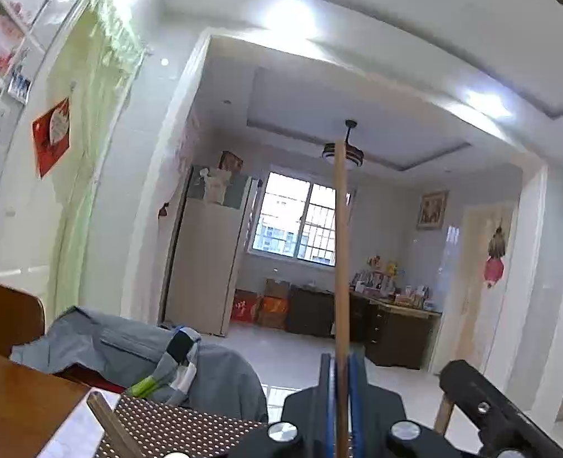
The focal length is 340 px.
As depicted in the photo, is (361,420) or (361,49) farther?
(361,49)

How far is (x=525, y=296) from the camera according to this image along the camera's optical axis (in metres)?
2.29

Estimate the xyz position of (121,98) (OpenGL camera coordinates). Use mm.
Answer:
(-1036, 843, -1906)

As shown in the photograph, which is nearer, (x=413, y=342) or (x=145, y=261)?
(x=145, y=261)

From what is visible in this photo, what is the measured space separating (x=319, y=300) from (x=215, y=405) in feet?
12.65

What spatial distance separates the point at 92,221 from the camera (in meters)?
1.93

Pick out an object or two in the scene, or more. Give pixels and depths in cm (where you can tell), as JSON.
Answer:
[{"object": "brown dotted mat", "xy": [169, 440], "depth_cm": 37.5}, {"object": "upright wooden chopstick", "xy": [339, 262]}]

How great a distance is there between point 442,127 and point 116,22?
2469mm

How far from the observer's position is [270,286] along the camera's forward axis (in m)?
4.57

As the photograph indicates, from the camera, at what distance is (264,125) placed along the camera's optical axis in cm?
428.5

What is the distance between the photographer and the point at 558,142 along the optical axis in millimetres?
2137

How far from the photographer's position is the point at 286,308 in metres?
4.39

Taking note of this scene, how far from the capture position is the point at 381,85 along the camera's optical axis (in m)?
2.27

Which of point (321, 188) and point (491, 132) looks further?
point (321, 188)

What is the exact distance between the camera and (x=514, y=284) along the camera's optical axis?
2.45 meters

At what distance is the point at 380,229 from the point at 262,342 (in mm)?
2405

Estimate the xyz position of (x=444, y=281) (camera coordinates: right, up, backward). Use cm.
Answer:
(184.6, -57.3, -356.6)

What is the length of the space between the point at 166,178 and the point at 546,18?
8.581ft
